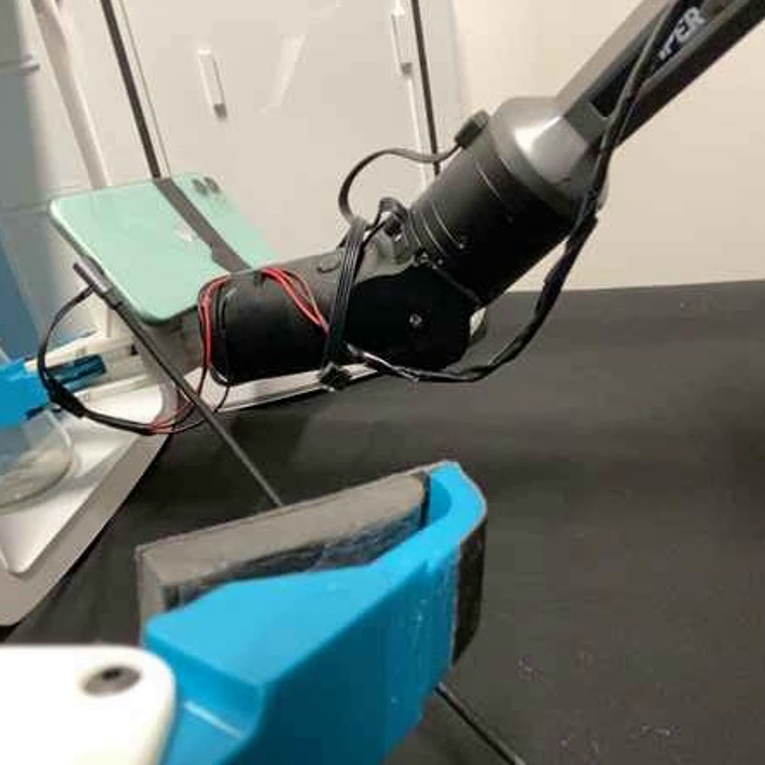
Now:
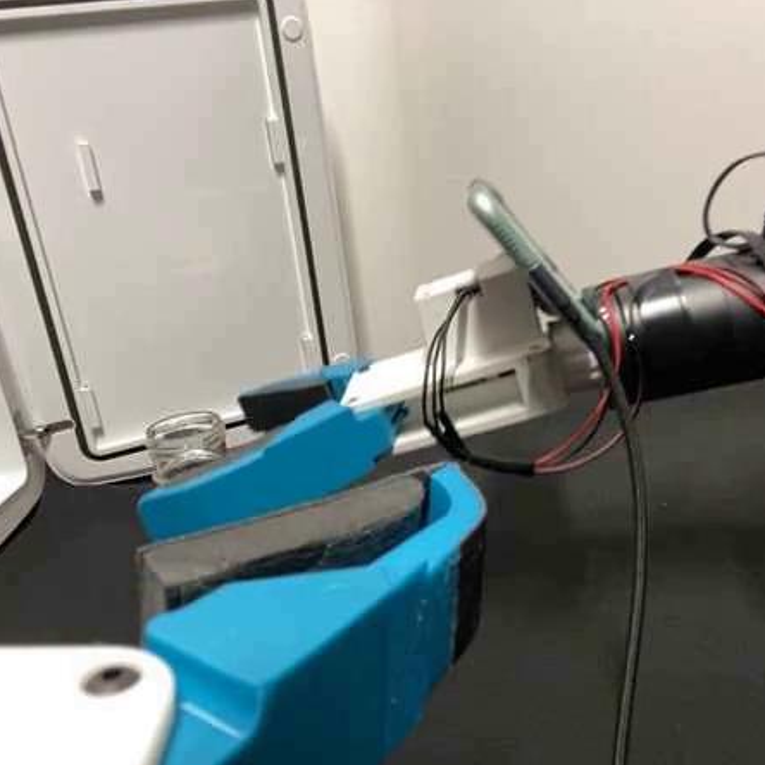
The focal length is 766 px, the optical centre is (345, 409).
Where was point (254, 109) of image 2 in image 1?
[381, 5]
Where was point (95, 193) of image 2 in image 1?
[218, 108]
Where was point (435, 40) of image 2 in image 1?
out of view
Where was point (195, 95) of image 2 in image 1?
out of view
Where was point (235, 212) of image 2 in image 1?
[358, 121]
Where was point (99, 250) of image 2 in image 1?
[222, 169]
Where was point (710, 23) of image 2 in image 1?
out of view
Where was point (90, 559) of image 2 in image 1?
[237, 483]
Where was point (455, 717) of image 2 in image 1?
[658, 645]
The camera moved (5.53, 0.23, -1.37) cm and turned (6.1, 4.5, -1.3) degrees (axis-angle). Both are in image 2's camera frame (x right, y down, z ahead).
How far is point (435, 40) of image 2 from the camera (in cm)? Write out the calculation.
Match in image 1: out of view, so can't triangulate
Estimated depth ≈ 66.2 cm
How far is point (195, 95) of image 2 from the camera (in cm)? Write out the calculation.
Match in image 1: out of view, so can't triangulate
Estimated depth ≈ 58.0 cm
